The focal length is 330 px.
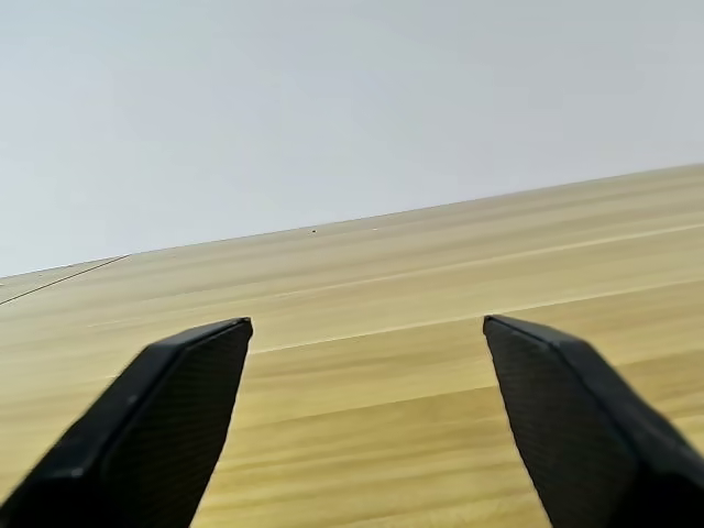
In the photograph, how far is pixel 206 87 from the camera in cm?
49.7

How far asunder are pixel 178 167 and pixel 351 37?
1.085 ft

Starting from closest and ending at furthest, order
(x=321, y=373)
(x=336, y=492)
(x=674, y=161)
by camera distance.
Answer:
1. (x=336, y=492)
2. (x=321, y=373)
3. (x=674, y=161)

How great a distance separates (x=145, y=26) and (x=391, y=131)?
377 mm

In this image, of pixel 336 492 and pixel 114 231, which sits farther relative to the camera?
pixel 114 231

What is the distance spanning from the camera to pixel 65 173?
533 millimetres

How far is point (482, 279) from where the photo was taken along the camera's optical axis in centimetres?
30.8

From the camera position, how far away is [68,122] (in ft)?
1.66

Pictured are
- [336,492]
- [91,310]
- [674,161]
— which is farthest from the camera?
[674,161]

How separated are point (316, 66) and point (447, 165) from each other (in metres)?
0.25

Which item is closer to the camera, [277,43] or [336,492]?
[336,492]

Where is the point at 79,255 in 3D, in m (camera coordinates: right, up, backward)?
(-0.483, 0.050, -0.579)

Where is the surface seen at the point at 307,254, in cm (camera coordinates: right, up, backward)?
(-7.2, 4.2, -47.4)

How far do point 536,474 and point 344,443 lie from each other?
97 millimetres

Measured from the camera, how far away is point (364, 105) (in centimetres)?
51.4

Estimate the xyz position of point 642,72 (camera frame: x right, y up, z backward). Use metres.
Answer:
(0.439, 0.327, -0.505)

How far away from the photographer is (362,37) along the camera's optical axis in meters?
0.48

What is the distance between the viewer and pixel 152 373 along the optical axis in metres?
0.06

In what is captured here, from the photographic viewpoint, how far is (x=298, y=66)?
0.49 m

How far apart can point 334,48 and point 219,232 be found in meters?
0.34

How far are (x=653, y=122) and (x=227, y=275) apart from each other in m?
0.70

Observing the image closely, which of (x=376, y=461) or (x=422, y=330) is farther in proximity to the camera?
(x=422, y=330)

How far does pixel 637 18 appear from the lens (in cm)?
47.9
